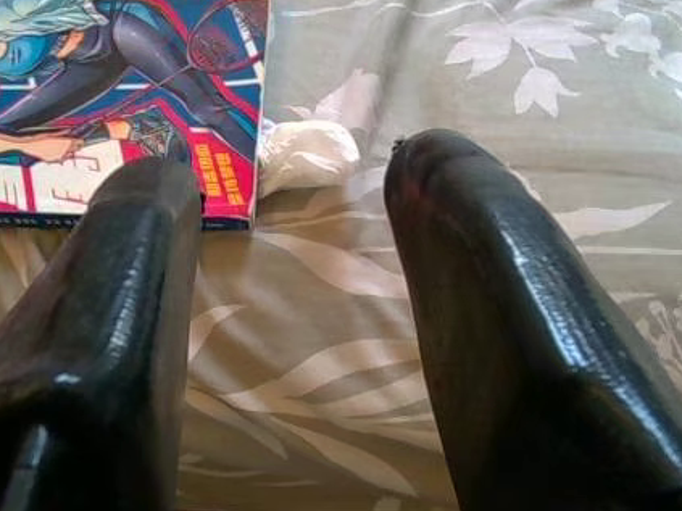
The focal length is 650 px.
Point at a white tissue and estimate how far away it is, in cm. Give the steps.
Pixel: (313, 152)
Opposite edges: (260, 158), (358, 158)
Size in the image = 358 − 260 = 98 px
Real size ≈ 4.3 cm
Depth = focal length × real size ÷ size in the image = 650 × 4.3 ÷ 98 = 28.5 cm
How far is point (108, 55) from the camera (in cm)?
32.1
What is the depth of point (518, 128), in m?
0.312
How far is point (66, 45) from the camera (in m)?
0.325
